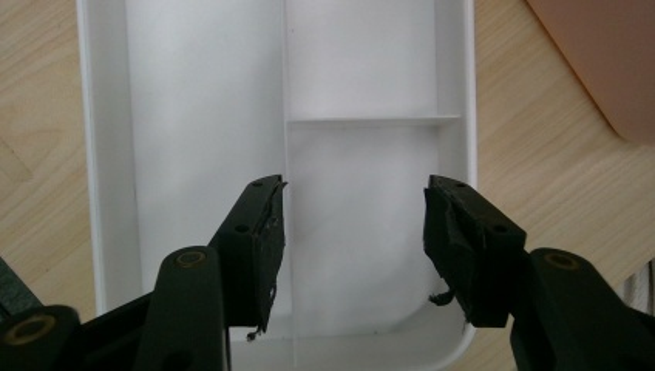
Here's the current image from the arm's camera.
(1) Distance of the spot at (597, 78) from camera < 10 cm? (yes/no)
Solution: No
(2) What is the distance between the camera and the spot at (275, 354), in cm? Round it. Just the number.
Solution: 16
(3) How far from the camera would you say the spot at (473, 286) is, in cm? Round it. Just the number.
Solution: 8
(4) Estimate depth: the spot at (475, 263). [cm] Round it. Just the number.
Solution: 8
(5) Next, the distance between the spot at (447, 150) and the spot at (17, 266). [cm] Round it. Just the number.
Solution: 21
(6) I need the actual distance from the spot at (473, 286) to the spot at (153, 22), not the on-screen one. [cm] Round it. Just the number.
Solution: 17
